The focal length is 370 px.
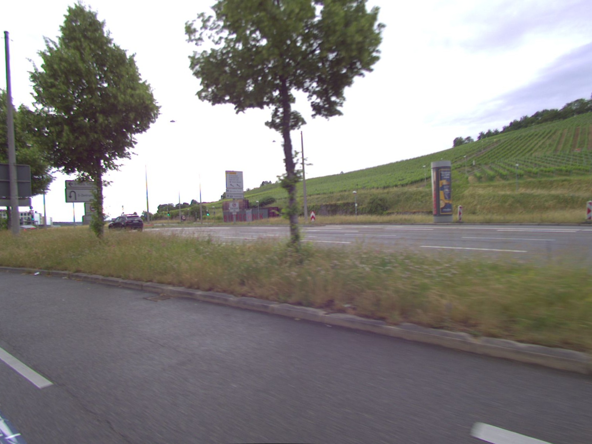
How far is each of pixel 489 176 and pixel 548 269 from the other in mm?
84011

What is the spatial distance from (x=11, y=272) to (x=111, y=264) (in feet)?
17.2

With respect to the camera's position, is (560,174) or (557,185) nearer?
(557,185)

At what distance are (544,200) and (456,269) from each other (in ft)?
150

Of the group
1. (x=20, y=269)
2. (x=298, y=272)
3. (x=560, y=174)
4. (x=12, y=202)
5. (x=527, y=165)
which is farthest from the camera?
(x=527, y=165)

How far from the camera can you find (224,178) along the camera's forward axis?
36970mm

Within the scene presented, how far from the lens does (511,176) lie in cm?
7415

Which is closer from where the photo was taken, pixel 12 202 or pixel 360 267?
pixel 360 267

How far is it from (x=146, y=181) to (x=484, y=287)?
72.0 m

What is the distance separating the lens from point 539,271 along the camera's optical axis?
220 inches

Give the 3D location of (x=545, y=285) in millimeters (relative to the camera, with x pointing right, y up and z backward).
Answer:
(3304, -819, -5091)

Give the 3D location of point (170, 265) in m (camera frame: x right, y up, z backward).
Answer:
(-3.21, -1.09, -9.30)

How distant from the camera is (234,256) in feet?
28.4

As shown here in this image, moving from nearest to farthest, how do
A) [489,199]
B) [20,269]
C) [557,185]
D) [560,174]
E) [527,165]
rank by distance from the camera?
[20,269] → [489,199] → [557,185] → [560,174] → [527,165]

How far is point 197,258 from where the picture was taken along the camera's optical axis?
10112 mm

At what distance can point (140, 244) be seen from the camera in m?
11.9

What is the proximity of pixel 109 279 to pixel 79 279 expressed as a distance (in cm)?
136

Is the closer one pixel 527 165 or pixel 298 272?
pixel 298 272

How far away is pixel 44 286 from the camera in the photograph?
940cm

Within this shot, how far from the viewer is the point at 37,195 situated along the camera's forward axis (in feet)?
79.4

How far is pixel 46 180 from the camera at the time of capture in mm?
24418

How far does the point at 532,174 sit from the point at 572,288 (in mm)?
71756

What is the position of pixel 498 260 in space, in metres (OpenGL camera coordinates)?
(3.60, -0.67, -6.79)
